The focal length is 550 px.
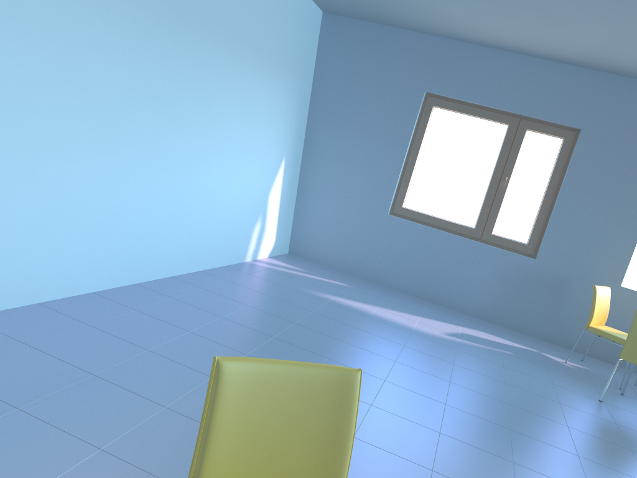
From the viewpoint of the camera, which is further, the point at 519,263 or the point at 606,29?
the point at 519,263

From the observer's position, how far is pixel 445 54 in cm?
532

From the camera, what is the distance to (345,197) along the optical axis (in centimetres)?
571

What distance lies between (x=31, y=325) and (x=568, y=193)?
4510 mm

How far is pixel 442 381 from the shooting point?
339 cm

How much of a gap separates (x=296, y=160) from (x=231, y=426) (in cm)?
474

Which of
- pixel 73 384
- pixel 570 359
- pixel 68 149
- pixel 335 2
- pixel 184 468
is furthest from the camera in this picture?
pixel 335 2

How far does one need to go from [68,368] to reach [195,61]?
2.10 metres

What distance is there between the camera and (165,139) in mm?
3385

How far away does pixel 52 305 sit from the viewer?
286cm

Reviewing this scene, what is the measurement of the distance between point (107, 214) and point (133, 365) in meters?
1.03

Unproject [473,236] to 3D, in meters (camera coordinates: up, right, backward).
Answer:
(0.02, 1.52, -5.42)

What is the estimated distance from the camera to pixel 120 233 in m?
3.28

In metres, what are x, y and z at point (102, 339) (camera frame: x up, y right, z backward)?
(-0.48, -1.03, -2.64)

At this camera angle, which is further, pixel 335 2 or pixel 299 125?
pixel 299 125

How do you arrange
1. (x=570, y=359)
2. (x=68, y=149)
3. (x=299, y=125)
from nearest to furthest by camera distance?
(x=68, y=149), (x=570, y=359), (x=299, y=125)

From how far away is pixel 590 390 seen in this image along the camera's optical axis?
408 centimetres

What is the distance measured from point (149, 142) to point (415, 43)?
126 inches

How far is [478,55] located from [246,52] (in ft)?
7.69

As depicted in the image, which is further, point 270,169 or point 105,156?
point 270,169

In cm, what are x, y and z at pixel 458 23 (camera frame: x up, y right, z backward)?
(185, 120, -475)

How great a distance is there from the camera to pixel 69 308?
2.89 meters

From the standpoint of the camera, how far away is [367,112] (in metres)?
5.58
